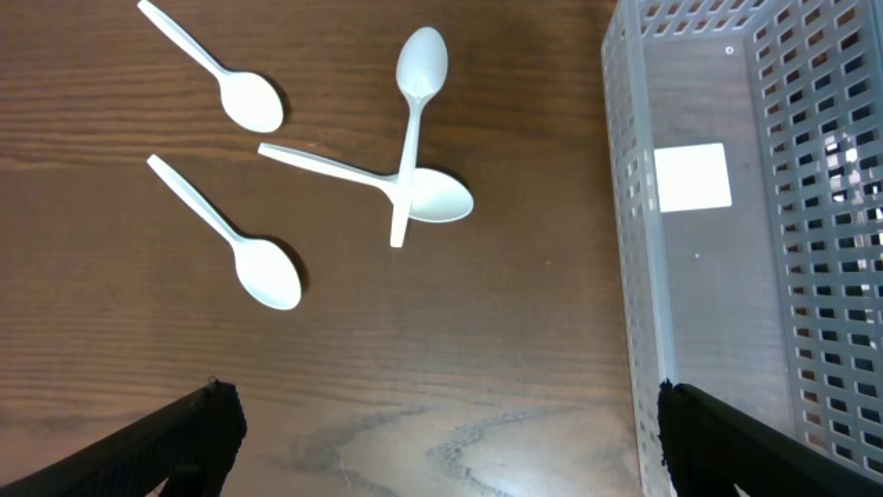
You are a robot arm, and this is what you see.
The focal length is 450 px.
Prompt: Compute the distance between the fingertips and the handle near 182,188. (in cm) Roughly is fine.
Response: 32 cm

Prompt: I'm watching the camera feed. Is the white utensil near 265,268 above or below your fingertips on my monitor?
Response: Above

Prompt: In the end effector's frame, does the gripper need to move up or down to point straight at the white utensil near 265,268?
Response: Down

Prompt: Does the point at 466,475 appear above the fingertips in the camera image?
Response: No

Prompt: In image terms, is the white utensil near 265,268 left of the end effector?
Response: Yes

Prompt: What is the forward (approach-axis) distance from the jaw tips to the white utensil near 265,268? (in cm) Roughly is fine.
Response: 21 cm

